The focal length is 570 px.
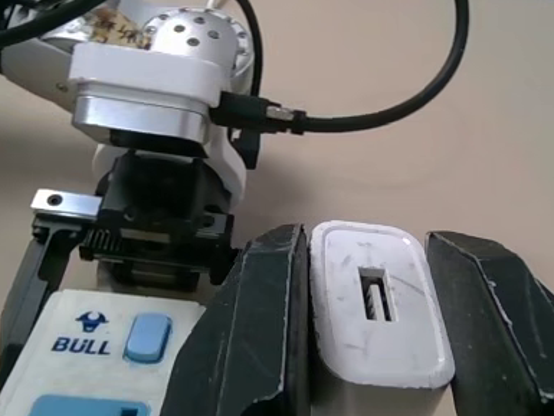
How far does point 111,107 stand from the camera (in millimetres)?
191

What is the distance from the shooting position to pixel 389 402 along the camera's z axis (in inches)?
3.20

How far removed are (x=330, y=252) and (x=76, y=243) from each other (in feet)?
0.556

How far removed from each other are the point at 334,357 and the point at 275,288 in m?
0.015

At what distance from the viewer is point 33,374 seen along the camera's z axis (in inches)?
7.37

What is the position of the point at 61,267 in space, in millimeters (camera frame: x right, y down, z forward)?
(-86, 24, 236)

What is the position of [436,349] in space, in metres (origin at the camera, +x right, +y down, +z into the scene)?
(0.024, 0.021, 0.084)

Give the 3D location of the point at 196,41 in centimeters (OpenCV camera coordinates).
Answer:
(-3.6, -7.5, 25.8)

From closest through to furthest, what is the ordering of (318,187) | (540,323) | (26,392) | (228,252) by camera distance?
(540,323)
(26,392)
(228,252)
(318,187)

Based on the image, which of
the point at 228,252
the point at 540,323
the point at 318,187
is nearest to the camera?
the point at 540,323

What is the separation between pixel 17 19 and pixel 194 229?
5.30 inches

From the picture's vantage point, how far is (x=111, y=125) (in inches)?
7.47

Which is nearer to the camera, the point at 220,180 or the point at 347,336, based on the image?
the point at 347,336

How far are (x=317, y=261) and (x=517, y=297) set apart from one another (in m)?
0.035

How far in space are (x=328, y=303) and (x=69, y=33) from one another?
0.236 metres

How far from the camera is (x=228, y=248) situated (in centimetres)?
23.8

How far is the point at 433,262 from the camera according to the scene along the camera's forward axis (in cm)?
9.4

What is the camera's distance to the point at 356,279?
9.3 centimetres

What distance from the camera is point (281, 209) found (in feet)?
1.044

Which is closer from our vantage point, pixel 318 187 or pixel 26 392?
pixel 26 392

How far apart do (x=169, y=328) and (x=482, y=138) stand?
11.31 inches

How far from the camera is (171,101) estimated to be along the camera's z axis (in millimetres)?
193

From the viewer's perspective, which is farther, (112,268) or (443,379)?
(112,268)
